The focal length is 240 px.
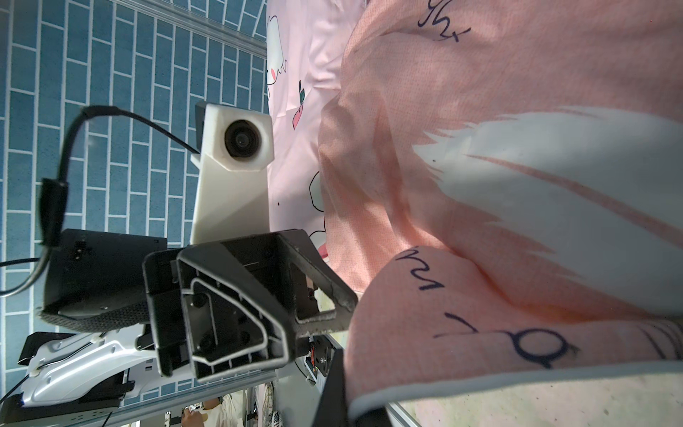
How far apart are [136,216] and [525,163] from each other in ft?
2.734

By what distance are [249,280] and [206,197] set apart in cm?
5.4

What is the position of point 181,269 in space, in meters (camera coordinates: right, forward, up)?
(-0.079, 0.118, -0.023)

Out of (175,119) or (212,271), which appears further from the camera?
(175,119)

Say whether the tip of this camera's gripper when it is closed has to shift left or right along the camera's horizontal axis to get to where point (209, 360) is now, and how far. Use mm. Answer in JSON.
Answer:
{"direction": "left", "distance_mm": 61}

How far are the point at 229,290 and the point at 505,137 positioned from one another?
0.163 meters

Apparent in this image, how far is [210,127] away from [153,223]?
712 millimetres

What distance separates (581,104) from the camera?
11.1 cm

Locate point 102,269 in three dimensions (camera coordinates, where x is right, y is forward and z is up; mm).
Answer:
(-163, 163, -32)

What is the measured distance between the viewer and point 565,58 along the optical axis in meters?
0.117

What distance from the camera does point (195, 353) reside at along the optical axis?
0.114m

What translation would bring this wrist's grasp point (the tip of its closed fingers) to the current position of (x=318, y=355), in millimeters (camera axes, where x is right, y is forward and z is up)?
(-52, 430, -230)

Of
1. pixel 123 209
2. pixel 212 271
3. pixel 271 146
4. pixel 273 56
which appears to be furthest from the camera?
pixel 123 209

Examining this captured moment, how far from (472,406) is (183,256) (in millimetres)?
299

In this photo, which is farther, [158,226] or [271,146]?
[158,226]

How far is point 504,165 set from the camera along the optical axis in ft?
0.437

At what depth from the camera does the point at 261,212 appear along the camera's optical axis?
15.1 cm

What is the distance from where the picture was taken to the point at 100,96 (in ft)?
1.944

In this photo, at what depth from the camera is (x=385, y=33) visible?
0.749ft

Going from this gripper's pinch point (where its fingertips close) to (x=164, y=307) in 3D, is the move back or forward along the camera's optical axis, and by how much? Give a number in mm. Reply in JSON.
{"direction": "forward", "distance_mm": 27}

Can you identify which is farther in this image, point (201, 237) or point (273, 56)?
point (273, 56)

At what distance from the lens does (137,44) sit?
62.1 centimetres

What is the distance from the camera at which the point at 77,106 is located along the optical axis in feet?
1.880

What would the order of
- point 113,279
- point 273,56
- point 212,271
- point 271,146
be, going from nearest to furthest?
point 212,271, point 271,146, point 113,279, point 273,56

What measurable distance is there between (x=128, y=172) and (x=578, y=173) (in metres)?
0.854

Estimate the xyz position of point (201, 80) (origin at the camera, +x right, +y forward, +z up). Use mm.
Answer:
(-409, 696, 372)

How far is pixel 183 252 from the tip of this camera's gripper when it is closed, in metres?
0.089
